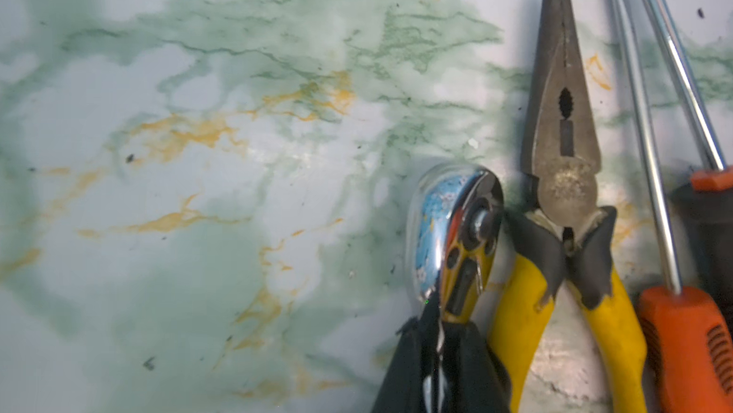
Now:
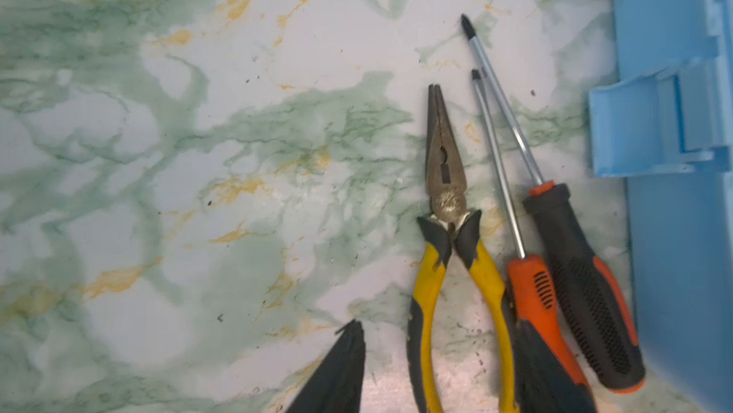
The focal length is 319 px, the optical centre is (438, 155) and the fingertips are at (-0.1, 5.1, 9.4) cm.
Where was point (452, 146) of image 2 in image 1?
[581, 90]
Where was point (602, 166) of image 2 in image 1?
out of view
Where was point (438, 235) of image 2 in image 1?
[546, 248]
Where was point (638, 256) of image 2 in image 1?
out of view
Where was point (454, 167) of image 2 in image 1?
[583, 127]
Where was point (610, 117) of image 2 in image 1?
out of view
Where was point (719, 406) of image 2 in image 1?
out of view
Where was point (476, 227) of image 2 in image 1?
[609, 237]
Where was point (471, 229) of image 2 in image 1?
[602, 242]
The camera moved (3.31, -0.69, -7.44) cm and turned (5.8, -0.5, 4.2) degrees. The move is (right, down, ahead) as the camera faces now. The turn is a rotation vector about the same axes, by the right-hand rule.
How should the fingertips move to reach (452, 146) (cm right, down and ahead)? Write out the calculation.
Same point in image 1: (581, 90)
Lens distortion: small
Corrected for the turn = (581, 90) rotated by (-5.8, 0.5, -4.2) degrees = (578, 113)
Disparity in x = 578 − 452 = 126 px
Pixels from centre = 578 − 438 = 140 px
Depth = (focal length × move right − pixels from centre × move ahead) / disparity = (319 × 3.31 − 140 × (-7.44)) / 126 = (1055.89 − (-1041.6)) / 126 = 2097.49 / 126 = 16.6 cm
Right of the camera = (x − centre x) × depth / focal length = (452 − 438) × 16.6 / 319 = 0.7 cm
Down from the camera = (y − centre y) × depth / focal length = (146 − 155) × 16.6 / 319 = -0.5 cm
Offset = (right, down, depth) − fingertips = (0.7, -0.5, 16.6) − (-0.1, 5.1, 9.4) = (0.8, -5.6, 7.2) cm
Between the fingers? no
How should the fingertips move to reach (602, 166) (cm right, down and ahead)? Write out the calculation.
Same point in image 1: out of view, so can't triangulate
Depth by eye ≈ 17.7 cm
Right of the camera = (x − centre x) × depth / focal length = (602 − 438) × 17.7 / 319 = 9.1 cm
Down from the camera = (y − centre y) × depth / focal length = (166 − 155) × 17.7 / 319 = 0.6 cm
Offset = (right, down, depth) − fingertips = (9.1, 0.6, 17.7) − (-0.1, 5.1, 9.4) = (9.2, -4.5, 8.3) cm
Between the fingers? no
